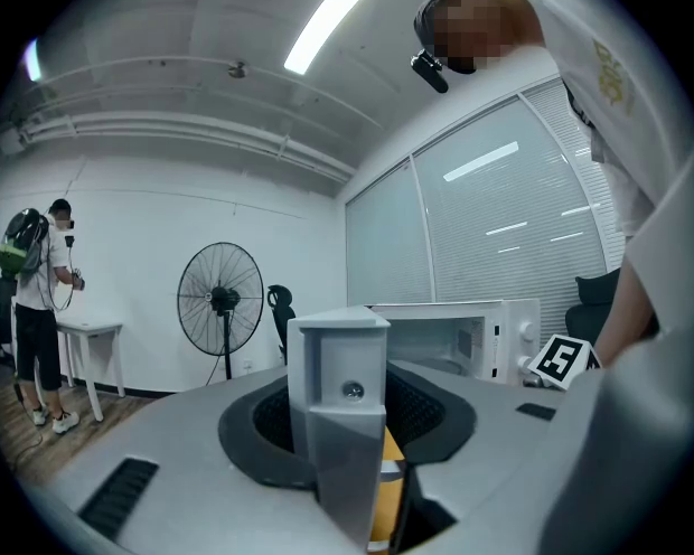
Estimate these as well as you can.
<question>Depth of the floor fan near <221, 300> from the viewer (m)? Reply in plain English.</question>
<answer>The camera is 0.98 metres from the floor fan near <221, 300>.</answer>
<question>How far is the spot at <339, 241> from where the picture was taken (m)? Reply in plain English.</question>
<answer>Its depth is about 2.22 metres.</answer>
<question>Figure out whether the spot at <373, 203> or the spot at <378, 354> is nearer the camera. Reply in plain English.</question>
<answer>The spot at <378, 354> is closer to the camera.</answer>
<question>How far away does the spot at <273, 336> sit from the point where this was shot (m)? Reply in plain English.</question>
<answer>The depth is 1.68 metres.</answer>
